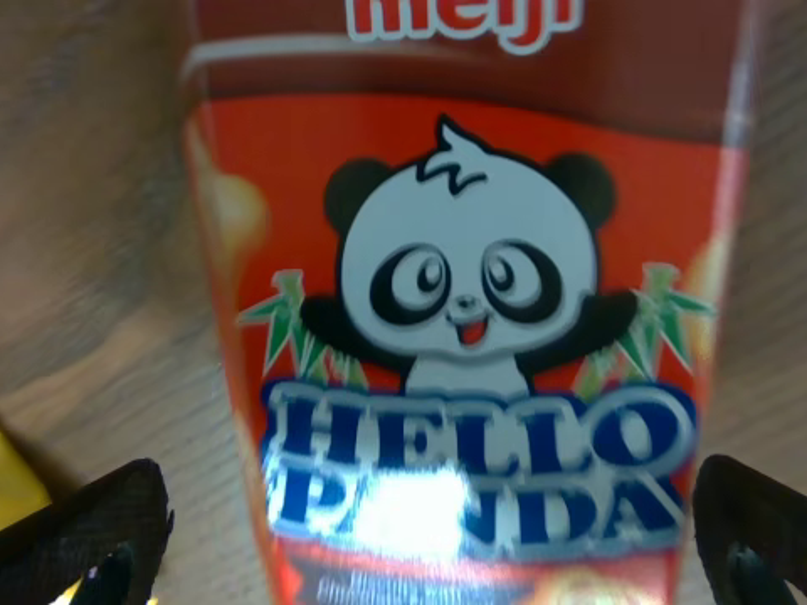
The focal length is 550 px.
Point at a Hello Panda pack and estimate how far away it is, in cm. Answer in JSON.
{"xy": [466, 157], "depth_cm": 5.9}
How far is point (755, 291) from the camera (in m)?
0.10
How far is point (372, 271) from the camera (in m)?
0.06
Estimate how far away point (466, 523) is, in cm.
7.5
